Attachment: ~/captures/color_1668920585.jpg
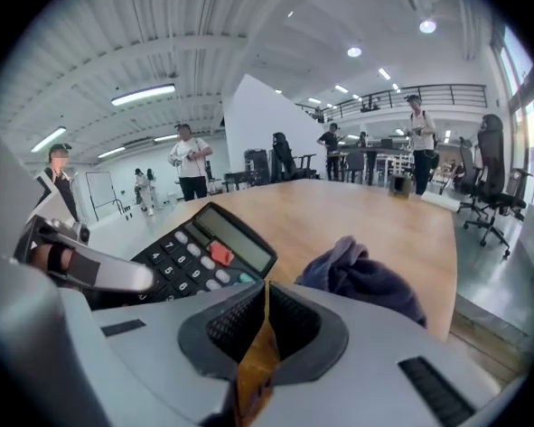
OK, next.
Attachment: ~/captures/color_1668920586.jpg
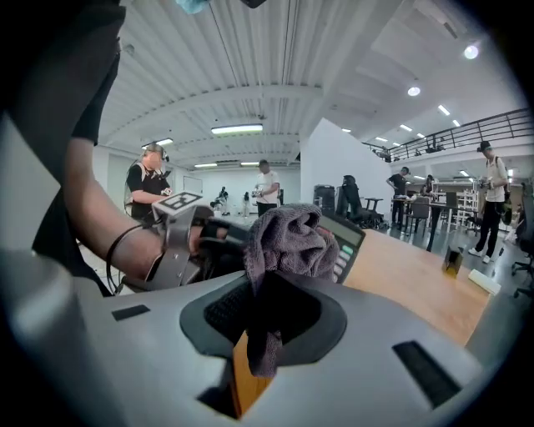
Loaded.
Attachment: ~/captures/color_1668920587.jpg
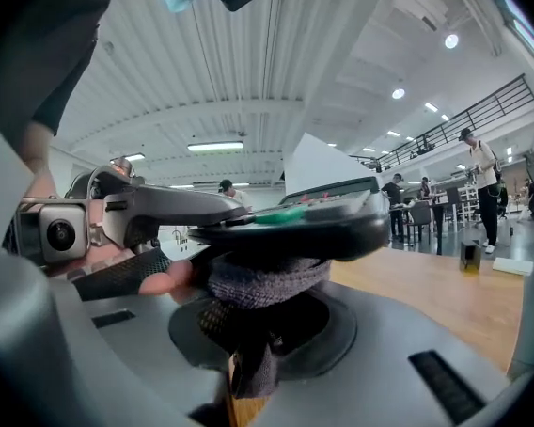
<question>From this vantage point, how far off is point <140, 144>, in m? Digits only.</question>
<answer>2.48</answer>
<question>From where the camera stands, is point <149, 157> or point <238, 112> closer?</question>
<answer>point <238, 112></answer>
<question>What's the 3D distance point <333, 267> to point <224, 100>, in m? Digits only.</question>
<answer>2.55</answer>
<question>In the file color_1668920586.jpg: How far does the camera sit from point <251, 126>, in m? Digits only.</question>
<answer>2.43</answer>
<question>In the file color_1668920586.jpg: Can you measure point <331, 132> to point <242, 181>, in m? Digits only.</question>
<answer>3.89</answer>
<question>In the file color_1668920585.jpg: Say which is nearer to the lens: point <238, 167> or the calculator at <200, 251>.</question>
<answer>calculator at <200, 251></answer>
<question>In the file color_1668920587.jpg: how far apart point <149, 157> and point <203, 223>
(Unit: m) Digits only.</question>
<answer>4.74</answer>
